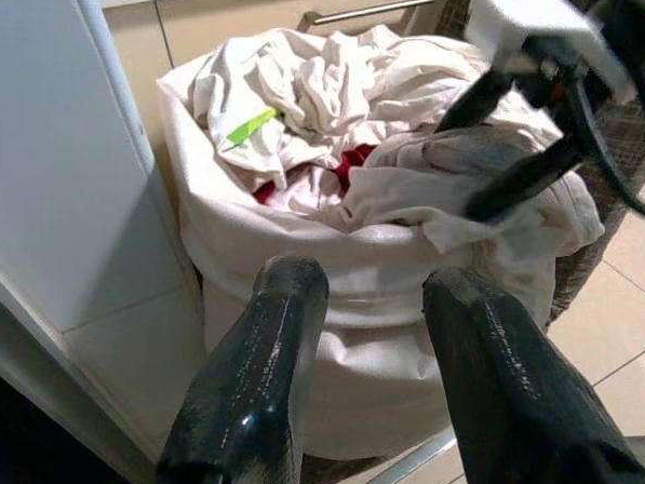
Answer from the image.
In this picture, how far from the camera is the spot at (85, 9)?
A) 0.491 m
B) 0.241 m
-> B
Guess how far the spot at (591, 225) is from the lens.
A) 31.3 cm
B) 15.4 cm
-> A
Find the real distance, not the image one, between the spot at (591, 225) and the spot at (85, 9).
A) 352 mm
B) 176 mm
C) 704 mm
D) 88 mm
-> A
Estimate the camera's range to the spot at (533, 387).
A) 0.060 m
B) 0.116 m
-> A
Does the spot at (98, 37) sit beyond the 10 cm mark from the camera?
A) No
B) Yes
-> B
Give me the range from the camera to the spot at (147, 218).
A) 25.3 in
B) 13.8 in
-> B
